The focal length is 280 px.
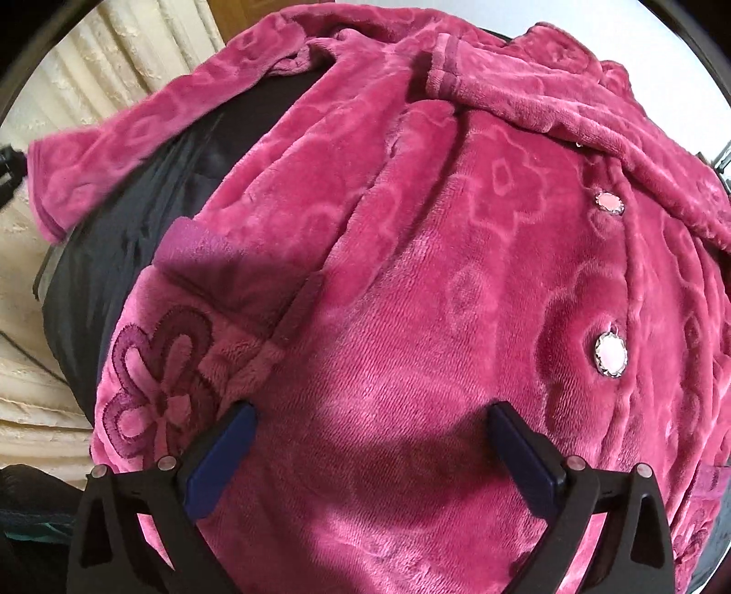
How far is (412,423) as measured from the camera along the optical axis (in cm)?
9.3

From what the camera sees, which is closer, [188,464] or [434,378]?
[188,464]

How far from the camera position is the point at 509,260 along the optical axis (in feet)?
0.366

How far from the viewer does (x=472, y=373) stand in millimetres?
97

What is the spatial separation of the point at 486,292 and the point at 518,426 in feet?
0.175

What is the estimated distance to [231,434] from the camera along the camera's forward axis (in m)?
0.082

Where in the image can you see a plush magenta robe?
(411, 256)

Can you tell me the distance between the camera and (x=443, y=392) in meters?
0.095

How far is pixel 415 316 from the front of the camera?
0.328ft

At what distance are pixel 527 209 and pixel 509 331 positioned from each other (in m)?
0.066

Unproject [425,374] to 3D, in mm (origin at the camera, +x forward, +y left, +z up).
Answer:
(96, -20, -19)

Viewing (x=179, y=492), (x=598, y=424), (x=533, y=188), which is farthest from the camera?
(x=533, y=188)

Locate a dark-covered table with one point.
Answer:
(96, 256)

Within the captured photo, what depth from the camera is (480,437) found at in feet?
0.299

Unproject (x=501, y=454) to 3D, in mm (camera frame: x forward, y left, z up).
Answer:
(82, -47, -47)

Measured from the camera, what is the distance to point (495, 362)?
0.100m

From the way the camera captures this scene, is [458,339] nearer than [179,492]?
No

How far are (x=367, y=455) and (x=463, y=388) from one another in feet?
0.136

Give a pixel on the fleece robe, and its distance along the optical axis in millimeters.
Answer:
[411,320], 99 millimeters

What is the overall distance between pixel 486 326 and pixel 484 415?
0.034 metres
